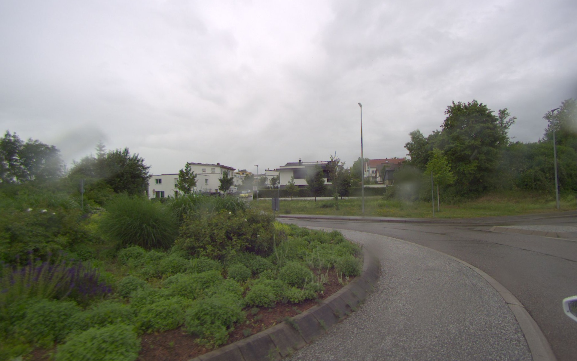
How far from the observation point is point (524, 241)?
9583mm

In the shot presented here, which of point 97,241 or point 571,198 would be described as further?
point 571,198

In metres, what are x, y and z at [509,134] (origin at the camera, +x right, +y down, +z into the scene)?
(27.06, -5.71, 36.60)

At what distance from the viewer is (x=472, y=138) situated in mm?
30366

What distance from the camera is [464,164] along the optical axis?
2999cm

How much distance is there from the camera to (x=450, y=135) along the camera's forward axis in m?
31.7

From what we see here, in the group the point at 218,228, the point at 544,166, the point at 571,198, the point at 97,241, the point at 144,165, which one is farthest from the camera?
the point at 144,165

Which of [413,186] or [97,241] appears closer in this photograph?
[97,241]

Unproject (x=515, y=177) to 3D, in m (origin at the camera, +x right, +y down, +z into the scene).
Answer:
(22.51, -0.49, 29.66)

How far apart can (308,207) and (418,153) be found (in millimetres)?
25545

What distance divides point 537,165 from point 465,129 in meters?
7.58

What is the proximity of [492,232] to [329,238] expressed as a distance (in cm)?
789

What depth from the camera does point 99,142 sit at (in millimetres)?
35970

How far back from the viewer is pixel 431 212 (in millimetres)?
23395

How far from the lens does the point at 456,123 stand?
31.6m

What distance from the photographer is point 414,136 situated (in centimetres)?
4605

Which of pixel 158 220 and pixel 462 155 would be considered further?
pixel 462 155

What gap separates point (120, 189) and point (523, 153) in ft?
150

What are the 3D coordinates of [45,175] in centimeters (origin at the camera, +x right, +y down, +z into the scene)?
(-2661, -71, 3208)

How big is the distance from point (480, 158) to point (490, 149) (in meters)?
1.77

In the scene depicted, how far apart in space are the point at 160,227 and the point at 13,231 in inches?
95.7

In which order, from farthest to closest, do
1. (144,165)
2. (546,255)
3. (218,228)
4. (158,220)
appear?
(144,165) → (546,255) → (158,220) → (218,228)

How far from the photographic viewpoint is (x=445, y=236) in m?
10.7
